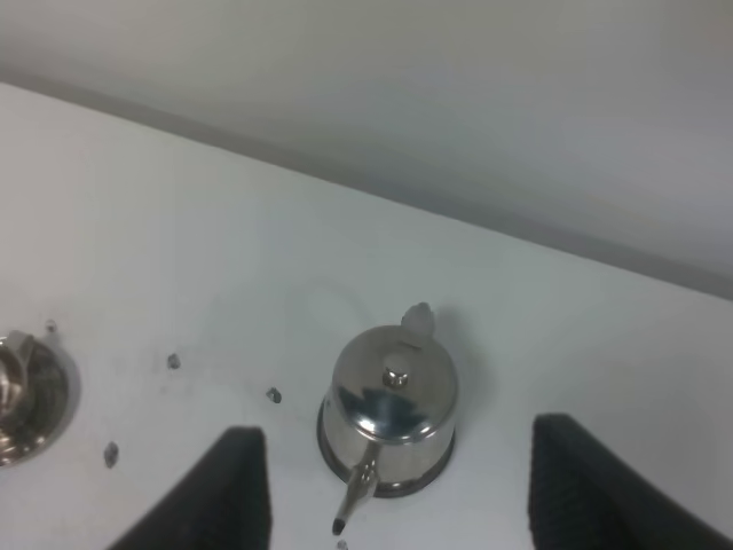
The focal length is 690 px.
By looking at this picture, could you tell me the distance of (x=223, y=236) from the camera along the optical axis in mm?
555

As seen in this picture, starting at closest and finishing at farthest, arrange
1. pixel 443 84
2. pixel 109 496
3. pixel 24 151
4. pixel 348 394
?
1. pixel 348 394
2. pixel 109 496
3. pixel 443 84
4. pixel 24 151

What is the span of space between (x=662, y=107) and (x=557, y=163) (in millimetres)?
95

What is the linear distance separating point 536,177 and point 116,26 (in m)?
0.371

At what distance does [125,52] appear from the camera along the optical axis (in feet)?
1.982

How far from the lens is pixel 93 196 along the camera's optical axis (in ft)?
1.869

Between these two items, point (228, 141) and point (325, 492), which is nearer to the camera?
point (325, 492)

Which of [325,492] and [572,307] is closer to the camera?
[325,492]

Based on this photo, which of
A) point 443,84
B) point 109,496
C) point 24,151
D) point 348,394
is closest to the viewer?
point 348,394

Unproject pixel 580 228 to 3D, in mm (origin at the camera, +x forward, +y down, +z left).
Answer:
(602, -44, -188)

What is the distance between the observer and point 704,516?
45.5 cm

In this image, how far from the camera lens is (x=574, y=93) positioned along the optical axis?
484 millimetres

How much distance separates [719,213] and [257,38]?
0.382 meters

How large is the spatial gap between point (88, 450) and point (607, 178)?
1.401ft

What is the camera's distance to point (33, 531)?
1.418 feet

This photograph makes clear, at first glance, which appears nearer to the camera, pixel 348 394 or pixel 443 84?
pixel 348 394

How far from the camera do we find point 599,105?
486mm

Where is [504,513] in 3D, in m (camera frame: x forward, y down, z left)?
(0.449, 0.152, -0.091)

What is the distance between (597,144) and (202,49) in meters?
0.324

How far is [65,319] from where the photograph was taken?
0.510 meters

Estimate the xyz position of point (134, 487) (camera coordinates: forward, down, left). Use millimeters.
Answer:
(448, 134, 148)

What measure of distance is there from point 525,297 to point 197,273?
0.255 metres

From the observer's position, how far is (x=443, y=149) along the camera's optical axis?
1.887 feet
